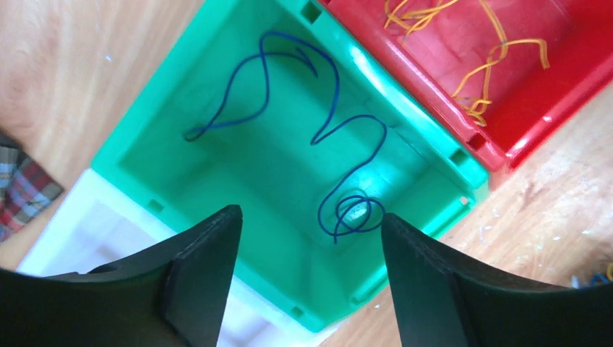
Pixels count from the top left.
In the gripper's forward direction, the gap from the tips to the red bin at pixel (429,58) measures 102 mm.
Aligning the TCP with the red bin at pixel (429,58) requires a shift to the right.
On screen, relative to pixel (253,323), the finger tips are higher.
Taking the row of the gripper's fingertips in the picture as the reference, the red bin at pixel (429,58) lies above it.
